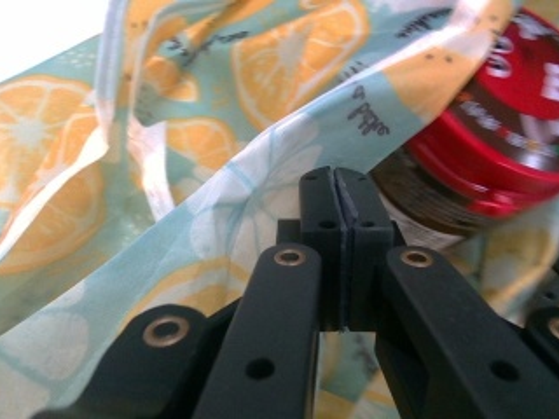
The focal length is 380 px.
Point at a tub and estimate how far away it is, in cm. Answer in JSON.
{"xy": [514, 131], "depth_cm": 9.2}
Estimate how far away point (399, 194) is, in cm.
10.3
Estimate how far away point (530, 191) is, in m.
0.095
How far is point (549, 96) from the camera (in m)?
0.099
